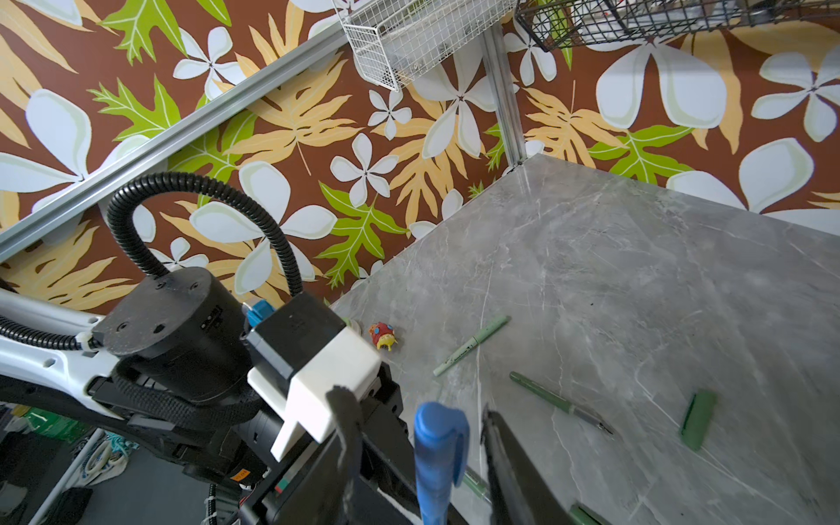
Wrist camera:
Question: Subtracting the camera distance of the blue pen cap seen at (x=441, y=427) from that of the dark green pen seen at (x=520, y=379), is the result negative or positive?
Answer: positive

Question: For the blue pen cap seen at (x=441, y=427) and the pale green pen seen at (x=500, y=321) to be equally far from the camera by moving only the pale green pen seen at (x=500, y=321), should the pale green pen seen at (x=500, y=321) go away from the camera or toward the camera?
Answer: toward the camera

